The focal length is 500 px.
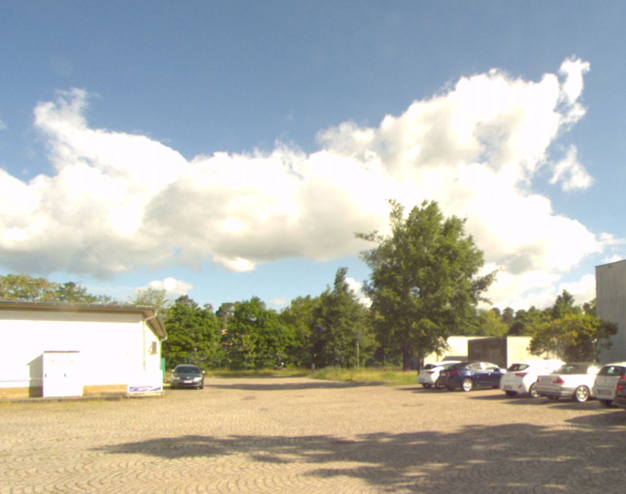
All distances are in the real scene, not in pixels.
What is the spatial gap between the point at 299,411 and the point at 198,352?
57900 mm

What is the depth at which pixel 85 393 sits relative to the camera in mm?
25778

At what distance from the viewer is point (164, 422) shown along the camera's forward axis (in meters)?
16.2

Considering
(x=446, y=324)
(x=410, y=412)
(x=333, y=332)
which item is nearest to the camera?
(x=410, y=412)

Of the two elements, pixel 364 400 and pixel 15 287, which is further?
pixel 15 287

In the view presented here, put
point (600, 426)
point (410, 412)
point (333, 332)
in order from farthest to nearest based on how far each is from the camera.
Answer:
1. point (333, 332)
2. point (410, 412)
3. point (600, 426)

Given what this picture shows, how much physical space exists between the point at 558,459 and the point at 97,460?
853 cm

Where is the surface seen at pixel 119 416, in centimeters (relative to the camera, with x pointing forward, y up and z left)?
(1856, -576, 614)

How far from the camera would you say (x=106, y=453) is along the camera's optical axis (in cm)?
1123

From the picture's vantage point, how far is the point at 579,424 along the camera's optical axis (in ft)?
36.4

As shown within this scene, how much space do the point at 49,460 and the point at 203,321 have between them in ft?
222

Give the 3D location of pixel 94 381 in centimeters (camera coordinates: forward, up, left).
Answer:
(2600, -633, 941)

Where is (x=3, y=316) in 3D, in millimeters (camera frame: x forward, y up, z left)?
(25958, -3320, 12371)

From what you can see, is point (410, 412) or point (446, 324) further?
point (446, 324)

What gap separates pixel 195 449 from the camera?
36.8ft

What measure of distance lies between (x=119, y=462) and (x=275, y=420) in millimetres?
6522

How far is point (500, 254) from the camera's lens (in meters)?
32.1

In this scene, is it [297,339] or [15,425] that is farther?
[297,339]

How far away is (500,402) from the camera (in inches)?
678

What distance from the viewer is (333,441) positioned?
1176 cm

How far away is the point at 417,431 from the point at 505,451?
141 inches

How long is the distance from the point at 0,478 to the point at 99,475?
1.32 metres

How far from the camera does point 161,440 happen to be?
12859 millimetres
